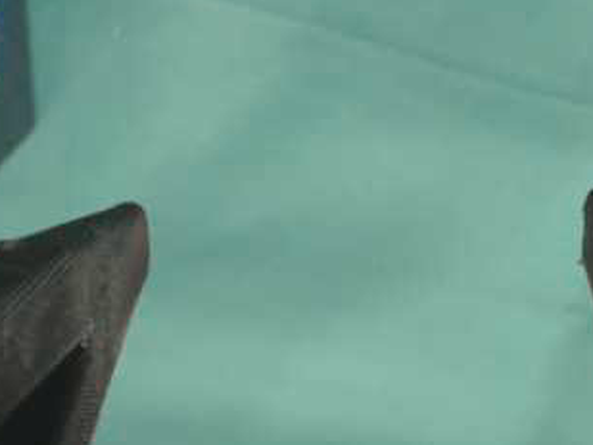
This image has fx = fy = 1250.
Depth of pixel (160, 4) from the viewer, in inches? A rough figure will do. Approximately 17 inches.
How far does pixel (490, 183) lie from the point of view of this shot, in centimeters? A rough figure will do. I'd say 46 centimeters.
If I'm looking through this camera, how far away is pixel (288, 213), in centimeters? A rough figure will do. Looks like 47 centimeters.
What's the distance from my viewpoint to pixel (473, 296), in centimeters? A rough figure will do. Estimated at 47 centimeters.
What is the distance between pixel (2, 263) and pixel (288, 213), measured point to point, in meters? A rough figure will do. Straight line: 0.34 meters.
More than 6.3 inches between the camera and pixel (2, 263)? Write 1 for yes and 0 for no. 0
